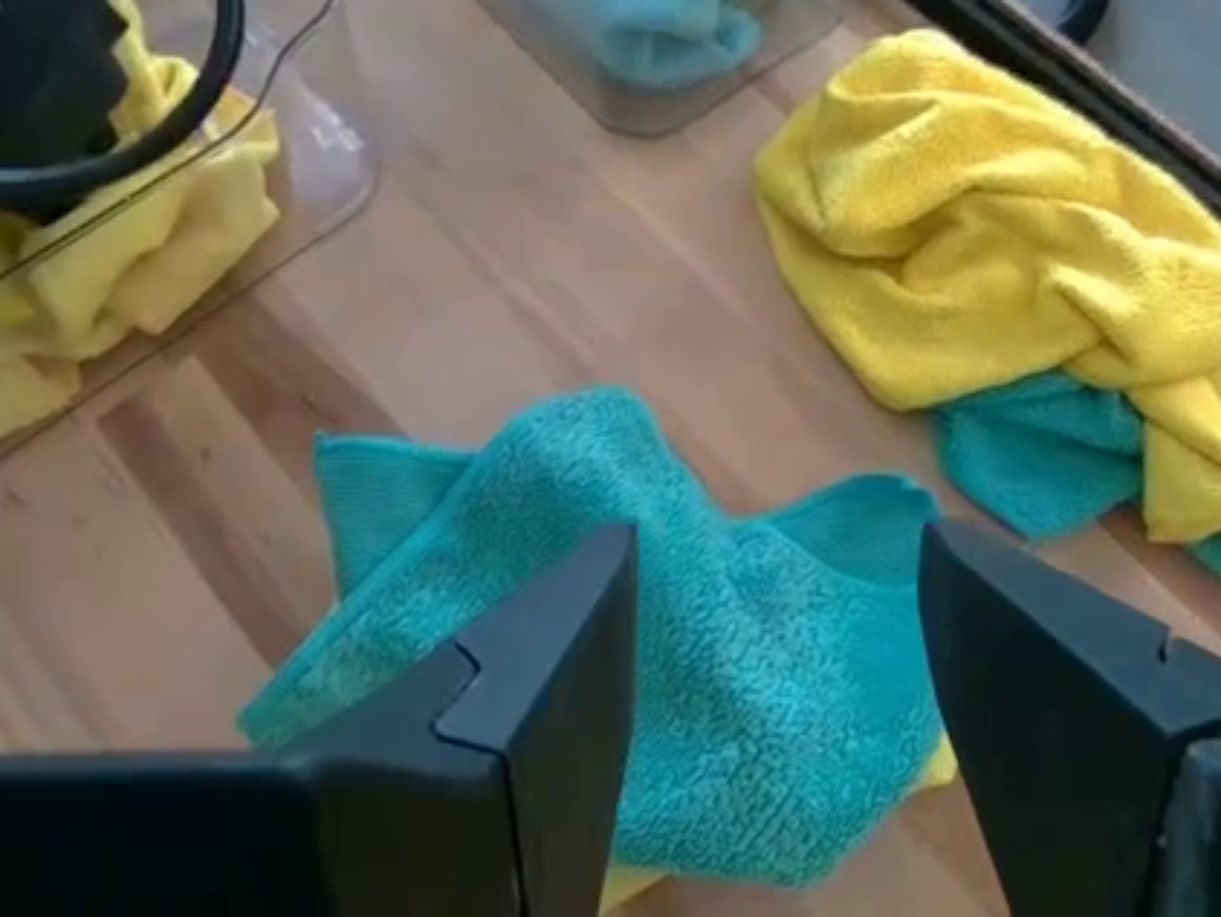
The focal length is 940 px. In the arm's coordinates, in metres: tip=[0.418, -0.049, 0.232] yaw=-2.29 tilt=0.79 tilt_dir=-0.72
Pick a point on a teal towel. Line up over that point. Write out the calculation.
Teal towel: pixel (730, 652)
Where the gripper would land: (736, 724)
Offset right in the image ~ -0.001 m
Offset up in the image ~ 0.021 m
Image right, in the arm's axes = (cos(yaw), sin(yaw)) = (cos(-2.29), sin(-2.29)) = (-0.659, -0.752)
Image up, in the arm's axes = (-sin(yaw), cos(yaw)) = (0.752, -0.659)
Move = offset right * image right + offset up * image up = -0.001 * (-0.659, -0.752) + 0.021 * (0.752, -0.659) = (0.016, -0.013) m
Target = tip + move = (0.418, -0.049) + (0.016, -0.013) = (0.434, -0.062) m
Distance to move = sqrt(0.016**2 + (-0.013)**2) = 0.021 m
Lined up to begin with (within 0.02 m)? 0.021 >= 0.02, so no
